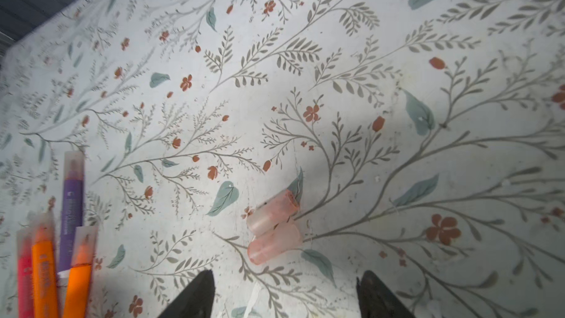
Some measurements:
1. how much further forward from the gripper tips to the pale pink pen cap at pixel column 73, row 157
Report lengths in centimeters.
16.2cm
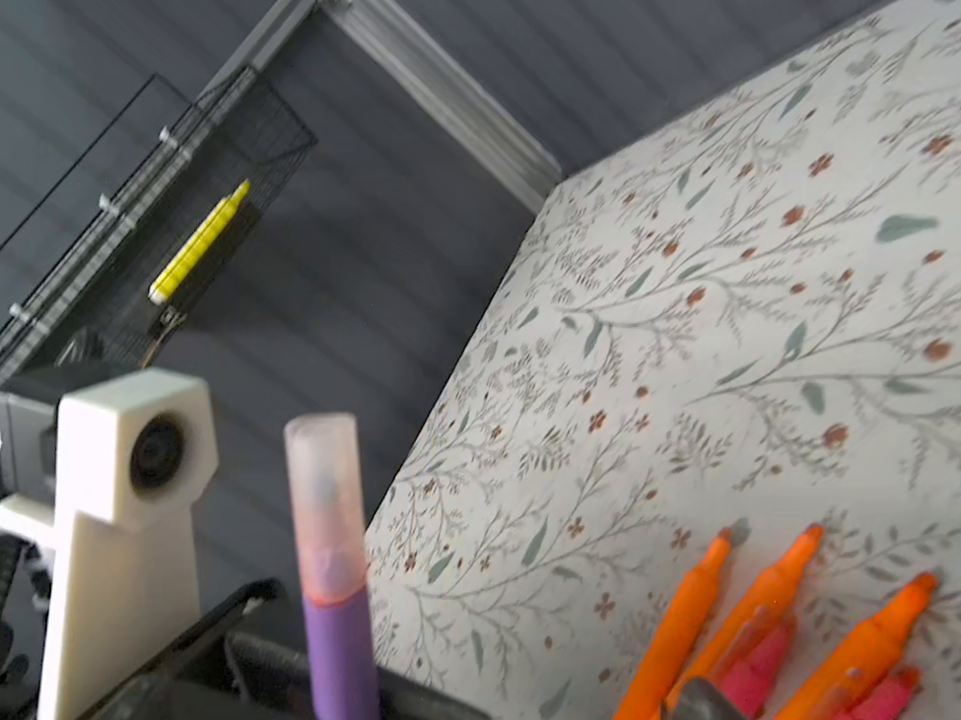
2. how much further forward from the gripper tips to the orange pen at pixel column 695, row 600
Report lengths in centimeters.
15.9cm
